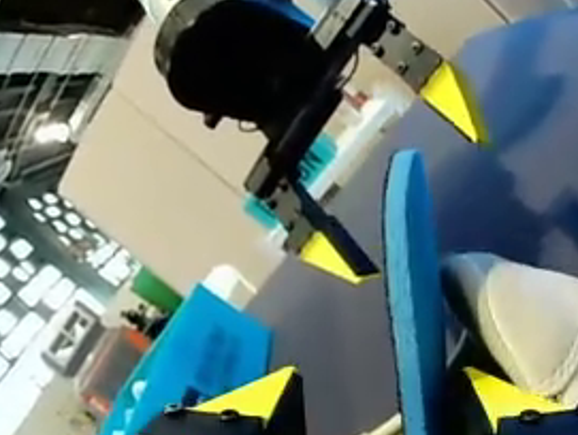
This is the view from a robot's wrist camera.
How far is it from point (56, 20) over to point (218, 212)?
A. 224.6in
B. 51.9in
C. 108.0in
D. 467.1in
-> A. 224.6in
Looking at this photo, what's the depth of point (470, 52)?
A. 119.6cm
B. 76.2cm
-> B. 76.2cm
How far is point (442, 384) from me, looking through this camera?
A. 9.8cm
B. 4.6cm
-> A. 9.8cm
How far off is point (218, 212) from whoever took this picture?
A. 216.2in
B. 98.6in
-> B. 98.6in
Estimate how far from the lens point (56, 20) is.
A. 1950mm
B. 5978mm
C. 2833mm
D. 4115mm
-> B. 5978mm
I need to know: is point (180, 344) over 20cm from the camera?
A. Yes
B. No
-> A. Yes
